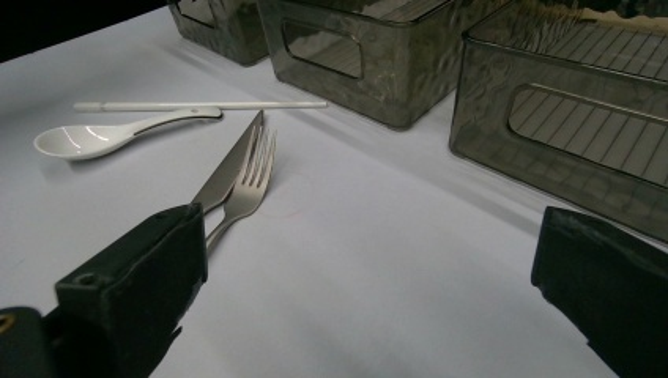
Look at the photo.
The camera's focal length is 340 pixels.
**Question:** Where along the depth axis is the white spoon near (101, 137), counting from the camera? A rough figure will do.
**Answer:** roughly 27 cm

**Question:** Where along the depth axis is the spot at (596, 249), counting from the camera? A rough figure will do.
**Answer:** roughly 7 cm

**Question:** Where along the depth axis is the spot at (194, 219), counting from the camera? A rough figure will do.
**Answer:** roughly 8 cm

